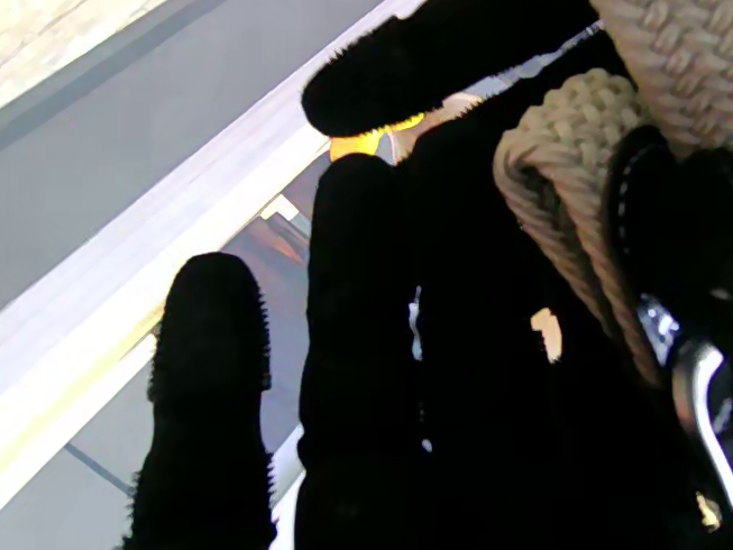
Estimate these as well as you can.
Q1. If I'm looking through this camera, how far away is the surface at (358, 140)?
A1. About 16.8 inches

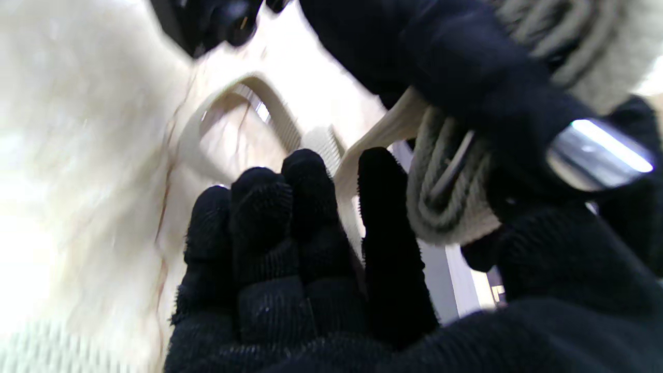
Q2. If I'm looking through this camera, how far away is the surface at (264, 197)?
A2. About 3.1 inches

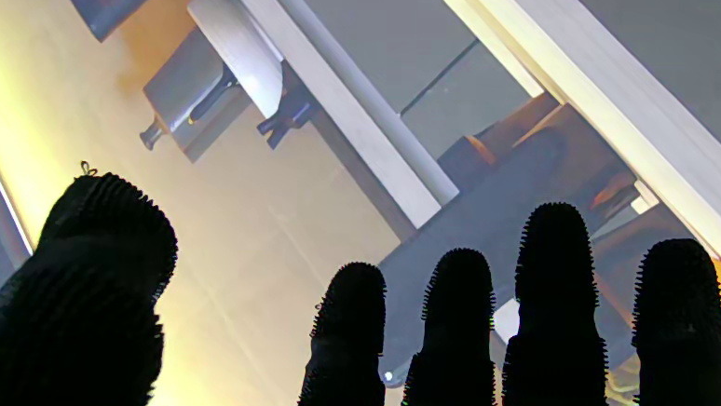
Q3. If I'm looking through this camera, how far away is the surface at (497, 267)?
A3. About 14.4 inches

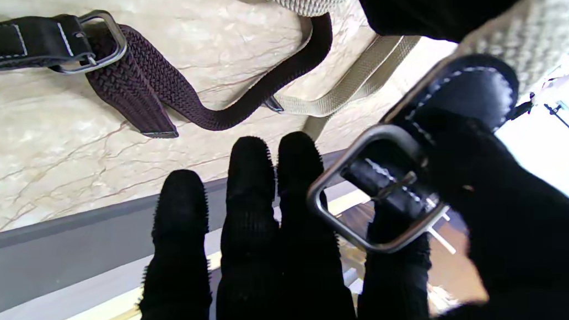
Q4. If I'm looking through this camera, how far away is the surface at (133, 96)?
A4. About 8.7 inches

